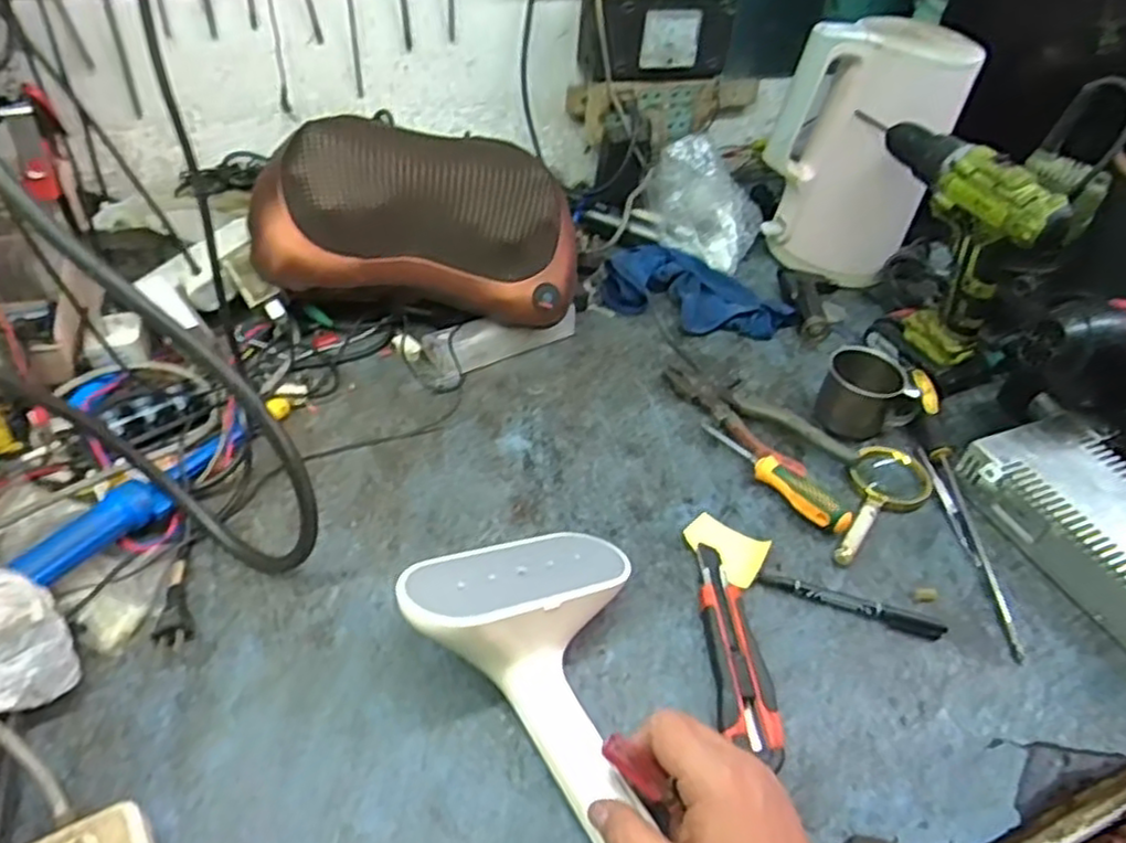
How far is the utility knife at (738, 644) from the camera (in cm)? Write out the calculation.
Edges: (715, 549), (756, 755)
Physical size across the view ≈ 14.7 cm
Size in pixels = √((756 − 715)² + (755 − 549)²) = 210 px
Focal length ≈ 770 px
Depth = focal length × physical size ÷ size in pixels = 770 × 14.7 ÷ 210 = 53.9 cm
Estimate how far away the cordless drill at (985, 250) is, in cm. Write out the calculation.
Edges: (949, 135), (949, 368)
Physical size across the view ≈ 23.1 cm
Size in pixels = 368 − 135 = 233 px
Depth = focal length × physical size ÷ size in pixels = 770 × 23.1 ÷ 233 = 76.3 cm
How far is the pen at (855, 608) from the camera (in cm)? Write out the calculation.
Edges: (758, 574), (944, 634)
Physical size across the view ≈ 14.6 cm
Size in pixels = √((944 − 758)² + (634 − 574)²) = 195 px
Depth = focal length × physical size ÷ size in pixels = 770 × 14.6 ÷ 195 = 57.7 cm
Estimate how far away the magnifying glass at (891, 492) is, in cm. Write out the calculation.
Edges: (833, 556), (930, 476)
Physical size across the view ≈ 10.6 cm
Size in pixels = √((930 − 833)² + (556 − 476)²) = 126 px
Depth = focal length × physical size ÷ size in pixels = 770 × 10.6 ÷ 126 = 64.8 cm
